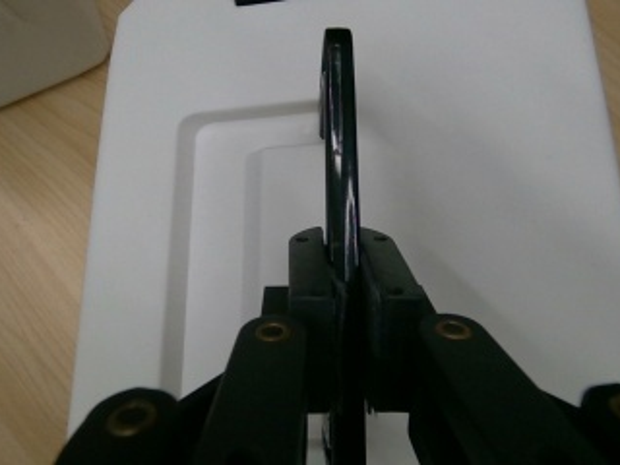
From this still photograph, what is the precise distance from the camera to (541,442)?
4.8cm

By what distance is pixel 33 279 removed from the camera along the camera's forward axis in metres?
0.26

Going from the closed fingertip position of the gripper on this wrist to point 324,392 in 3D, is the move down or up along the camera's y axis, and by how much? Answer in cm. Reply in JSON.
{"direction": "down", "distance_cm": 2.2}

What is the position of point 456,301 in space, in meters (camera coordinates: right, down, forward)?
(0.049, 0.023, 0.141)

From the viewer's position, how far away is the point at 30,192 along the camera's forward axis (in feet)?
0.87

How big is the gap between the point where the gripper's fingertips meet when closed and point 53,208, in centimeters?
22.9

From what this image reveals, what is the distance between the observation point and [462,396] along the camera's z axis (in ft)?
0.18

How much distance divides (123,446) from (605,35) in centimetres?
34.7

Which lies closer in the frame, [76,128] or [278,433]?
[278,433]

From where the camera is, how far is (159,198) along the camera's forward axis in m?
0.16

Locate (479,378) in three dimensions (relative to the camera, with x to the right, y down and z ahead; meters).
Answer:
(0.024, 0.020, 0.059)

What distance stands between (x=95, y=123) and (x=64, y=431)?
191 mm

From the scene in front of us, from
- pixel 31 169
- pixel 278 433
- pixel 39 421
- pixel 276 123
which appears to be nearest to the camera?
pixel 278 433

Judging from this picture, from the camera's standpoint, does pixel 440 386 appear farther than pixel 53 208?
No

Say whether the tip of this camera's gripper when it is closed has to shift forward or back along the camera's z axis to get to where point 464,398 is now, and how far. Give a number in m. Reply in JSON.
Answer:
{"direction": "back", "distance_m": 0.057}

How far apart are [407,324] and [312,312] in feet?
0.06

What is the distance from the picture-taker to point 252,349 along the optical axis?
0.07 metres

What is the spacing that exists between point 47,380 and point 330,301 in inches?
9.74

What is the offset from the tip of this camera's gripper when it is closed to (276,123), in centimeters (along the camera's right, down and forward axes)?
(-2.1, -5.1, 6.0)

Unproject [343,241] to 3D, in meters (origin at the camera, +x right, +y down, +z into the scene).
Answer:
(0.007, 0.002, 0.088)

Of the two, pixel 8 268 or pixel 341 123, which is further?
pixel 8 268

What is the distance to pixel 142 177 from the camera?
6.46 inches

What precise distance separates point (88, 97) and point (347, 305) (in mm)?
267

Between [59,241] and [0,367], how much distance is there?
0.268 feet

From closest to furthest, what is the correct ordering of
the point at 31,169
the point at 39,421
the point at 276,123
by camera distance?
the point at 276,123
the point at 39,421
the point at 31,169

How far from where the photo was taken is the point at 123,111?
16.9cm

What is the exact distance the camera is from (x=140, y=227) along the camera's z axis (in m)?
0.16
